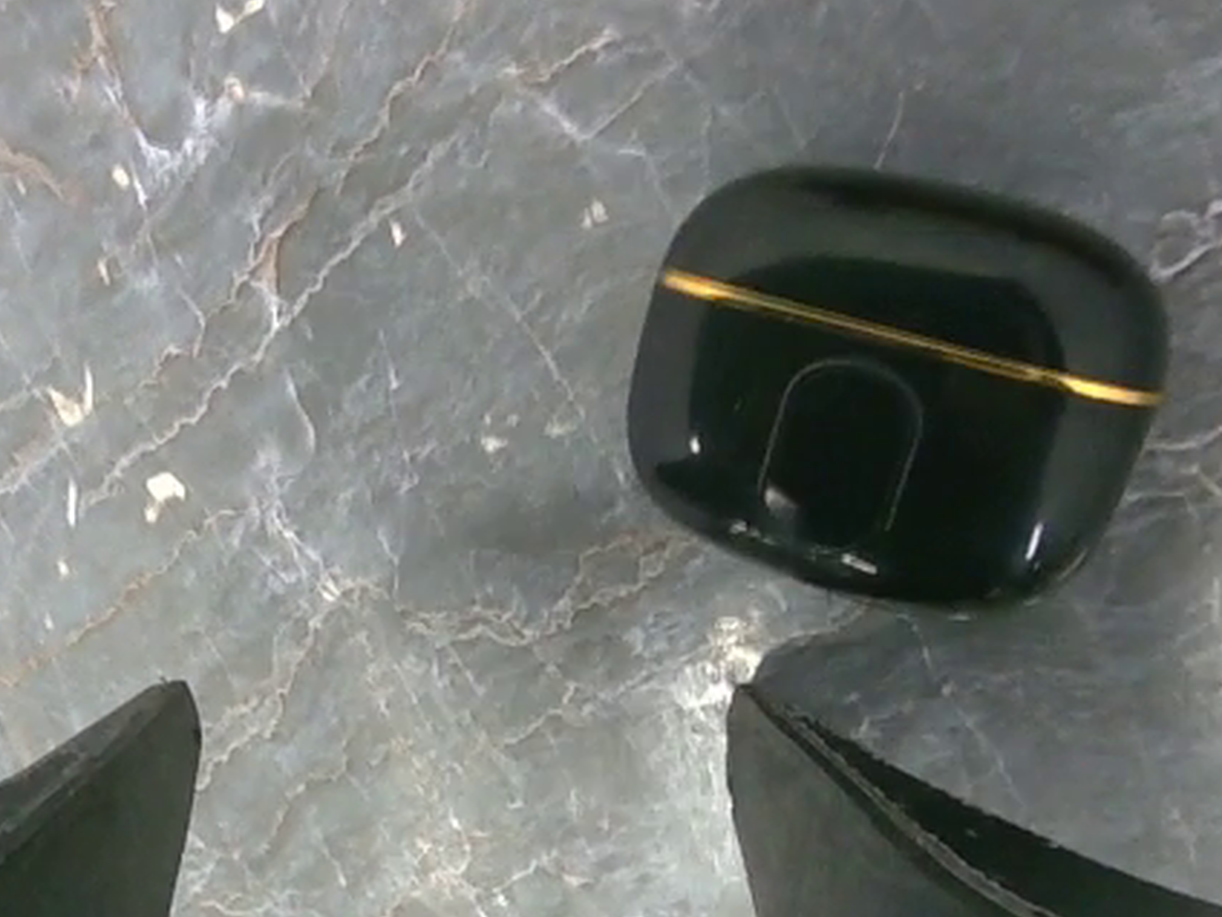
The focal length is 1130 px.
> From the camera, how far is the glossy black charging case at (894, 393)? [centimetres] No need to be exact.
The glossy black charging case at (894, 393) lies at roughly 11cm from the camera.
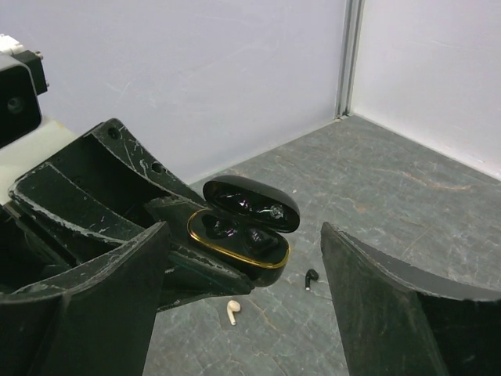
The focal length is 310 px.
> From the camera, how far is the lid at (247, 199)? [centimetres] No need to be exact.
The lid at (247, 199) lies at roughly 16cm from the camera.
